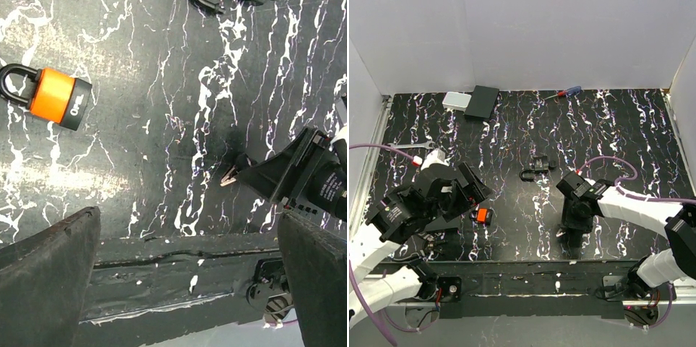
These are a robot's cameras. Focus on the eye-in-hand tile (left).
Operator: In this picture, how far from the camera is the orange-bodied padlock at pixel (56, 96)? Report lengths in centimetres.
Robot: Depth: 28.7 centimetres.
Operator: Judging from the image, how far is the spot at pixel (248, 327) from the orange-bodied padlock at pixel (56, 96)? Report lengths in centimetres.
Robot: Roughly 49.0 centimetres in a straight line.
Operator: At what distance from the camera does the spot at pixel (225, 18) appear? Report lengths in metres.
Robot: I'd estimate 0.389 metres.
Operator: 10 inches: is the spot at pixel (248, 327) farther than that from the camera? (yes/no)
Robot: yes
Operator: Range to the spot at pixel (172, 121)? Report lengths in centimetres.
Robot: The spot at pixel (172, 121) sits about 38.1 centimetres away.
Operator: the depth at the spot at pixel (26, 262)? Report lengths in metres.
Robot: Roughly 0.088 metres.
